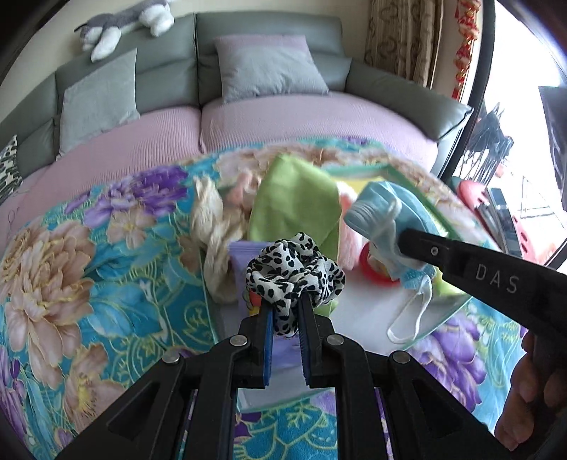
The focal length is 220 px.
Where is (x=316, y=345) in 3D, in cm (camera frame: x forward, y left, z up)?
(7.3, -1.2, -3.7)

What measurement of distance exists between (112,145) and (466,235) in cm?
80.1

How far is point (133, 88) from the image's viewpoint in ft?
1.716

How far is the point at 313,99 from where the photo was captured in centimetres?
61.2

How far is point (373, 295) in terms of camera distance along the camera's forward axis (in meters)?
0.195

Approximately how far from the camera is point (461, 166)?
1.104 meters

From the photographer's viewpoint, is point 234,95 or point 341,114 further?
point 234,95

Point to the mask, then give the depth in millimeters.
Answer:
[383, 212], 137 millimeters

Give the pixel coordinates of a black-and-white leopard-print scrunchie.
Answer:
(296, 272)

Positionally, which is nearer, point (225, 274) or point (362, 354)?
point (362, 354)

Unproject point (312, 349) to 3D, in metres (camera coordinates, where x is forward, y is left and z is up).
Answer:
(0.071, -0.011, -0.038)

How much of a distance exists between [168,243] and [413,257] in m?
0.241

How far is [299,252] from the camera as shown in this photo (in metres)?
0.138

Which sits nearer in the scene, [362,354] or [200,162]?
[362,354]

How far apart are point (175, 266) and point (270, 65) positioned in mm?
761

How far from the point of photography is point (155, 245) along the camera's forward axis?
0.741 ft

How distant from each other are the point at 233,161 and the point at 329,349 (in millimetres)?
337

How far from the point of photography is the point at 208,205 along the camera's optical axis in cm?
17.4

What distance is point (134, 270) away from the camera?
20.2 cm
